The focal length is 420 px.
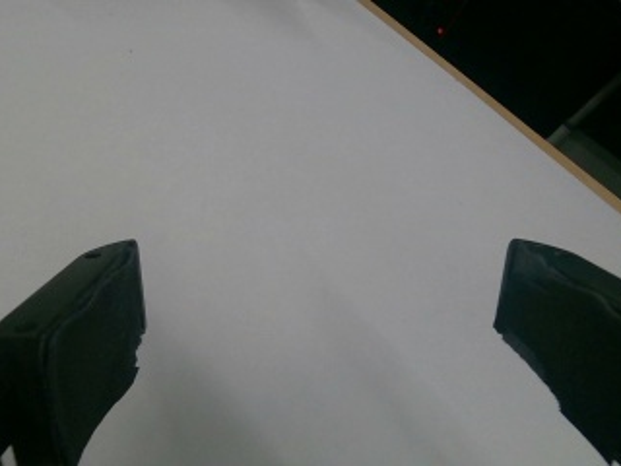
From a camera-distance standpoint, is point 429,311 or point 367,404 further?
point 429,311

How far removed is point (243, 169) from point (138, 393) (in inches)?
4.58

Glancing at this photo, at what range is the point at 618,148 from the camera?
151.8 centimetres

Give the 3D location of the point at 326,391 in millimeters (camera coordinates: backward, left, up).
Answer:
(-150, -6, -56)

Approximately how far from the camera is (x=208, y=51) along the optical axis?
264mm

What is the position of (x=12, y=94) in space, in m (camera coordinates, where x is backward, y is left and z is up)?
(-0.173, 0.129, 0.060)

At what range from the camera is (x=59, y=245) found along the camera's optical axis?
0.140 metres

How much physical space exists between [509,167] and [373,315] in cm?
22.1

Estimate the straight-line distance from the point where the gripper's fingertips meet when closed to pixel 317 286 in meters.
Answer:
0.068

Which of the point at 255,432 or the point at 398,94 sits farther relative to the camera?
the point at 398,94

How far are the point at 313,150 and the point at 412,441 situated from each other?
6.10 inches

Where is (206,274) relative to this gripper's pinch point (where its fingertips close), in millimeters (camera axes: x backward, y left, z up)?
(-46, 41, -9)

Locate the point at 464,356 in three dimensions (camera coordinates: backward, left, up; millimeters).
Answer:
(-189, -67, -54)

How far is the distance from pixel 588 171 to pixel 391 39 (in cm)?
144.6

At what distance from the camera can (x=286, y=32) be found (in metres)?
0.332

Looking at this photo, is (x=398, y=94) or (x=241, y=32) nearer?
(x=241, y=32)

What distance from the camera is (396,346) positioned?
0.579 feet

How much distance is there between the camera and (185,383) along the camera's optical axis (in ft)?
0.427

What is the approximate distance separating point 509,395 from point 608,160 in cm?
165.6

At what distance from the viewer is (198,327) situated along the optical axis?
144 millimetres

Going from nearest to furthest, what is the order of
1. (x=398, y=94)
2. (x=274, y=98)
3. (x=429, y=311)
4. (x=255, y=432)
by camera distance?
(x=255, y=432), (x=429, y=311), (x=274, y=98), (x=398, y=94)

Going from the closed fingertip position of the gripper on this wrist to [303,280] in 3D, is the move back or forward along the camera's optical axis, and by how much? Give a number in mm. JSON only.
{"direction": "forward", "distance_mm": 65}

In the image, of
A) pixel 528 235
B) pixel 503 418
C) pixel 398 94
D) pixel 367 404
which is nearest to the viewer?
pixel 367 404

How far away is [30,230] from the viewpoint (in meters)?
0.139

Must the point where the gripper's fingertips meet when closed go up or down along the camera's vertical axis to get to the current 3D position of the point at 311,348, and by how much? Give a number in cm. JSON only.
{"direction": "down", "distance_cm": 3.7}

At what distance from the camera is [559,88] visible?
1.508 m

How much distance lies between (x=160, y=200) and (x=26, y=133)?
6.1 cm
